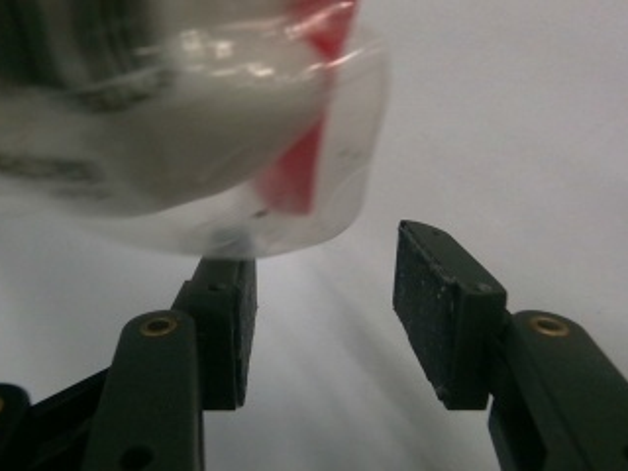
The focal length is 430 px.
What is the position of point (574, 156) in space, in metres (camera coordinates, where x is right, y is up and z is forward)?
(0.097, 0.030, 0.164)

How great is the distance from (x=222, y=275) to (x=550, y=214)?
0.123 meters

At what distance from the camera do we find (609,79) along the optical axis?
182 mm

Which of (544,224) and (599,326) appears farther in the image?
(544,224)

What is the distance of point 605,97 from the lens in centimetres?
17.7

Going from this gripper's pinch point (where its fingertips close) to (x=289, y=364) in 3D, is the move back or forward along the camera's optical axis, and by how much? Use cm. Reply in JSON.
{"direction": "forward", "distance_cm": 2.3}

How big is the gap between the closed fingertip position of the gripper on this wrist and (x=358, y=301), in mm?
37

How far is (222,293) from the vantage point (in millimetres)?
74

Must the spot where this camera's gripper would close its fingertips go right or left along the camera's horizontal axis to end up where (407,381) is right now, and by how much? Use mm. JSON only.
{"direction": "right", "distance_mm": 24}

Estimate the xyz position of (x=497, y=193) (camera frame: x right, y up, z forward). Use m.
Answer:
(0.067, 0.016, 0.160)

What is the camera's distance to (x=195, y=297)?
7.4 cm

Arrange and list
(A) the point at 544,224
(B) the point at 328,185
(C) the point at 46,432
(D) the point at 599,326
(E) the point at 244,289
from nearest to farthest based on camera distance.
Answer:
1. (C) the point at 46,432
2. (E) the point at 244,289
3. (D) the point at 599,326
4. (A) the point at 544,224
5. (B) the point at 328,185

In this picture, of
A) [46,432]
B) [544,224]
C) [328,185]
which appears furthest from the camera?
[328,185]

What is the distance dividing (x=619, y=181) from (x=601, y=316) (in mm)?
55

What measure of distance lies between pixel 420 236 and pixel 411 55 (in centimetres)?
14.8

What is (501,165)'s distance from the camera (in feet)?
0.545

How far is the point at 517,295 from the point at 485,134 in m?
0.071

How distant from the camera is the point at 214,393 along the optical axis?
0.242 ft

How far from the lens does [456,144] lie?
0.175 m

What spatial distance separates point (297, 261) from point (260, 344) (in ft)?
0.107

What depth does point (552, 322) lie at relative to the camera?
0.071 metres

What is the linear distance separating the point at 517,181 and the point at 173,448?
0.153m

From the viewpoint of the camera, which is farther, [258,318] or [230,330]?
[258,318]

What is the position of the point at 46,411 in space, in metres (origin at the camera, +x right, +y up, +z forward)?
(-0.038, -0.025, 0.058)

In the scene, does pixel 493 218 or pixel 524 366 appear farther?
pixel 493 218

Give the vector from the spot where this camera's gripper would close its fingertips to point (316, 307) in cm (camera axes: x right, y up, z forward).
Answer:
(-0.3, -1.8, 3.3)

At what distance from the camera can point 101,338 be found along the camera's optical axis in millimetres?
151
